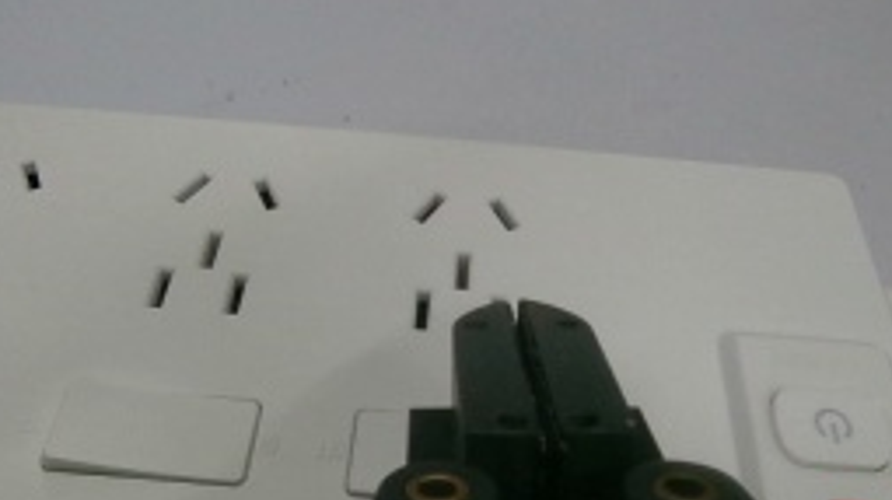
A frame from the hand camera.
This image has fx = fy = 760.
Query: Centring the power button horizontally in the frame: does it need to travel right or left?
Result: left
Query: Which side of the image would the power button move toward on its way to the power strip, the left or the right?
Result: left
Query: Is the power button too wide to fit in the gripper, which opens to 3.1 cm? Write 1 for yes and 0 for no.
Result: 0
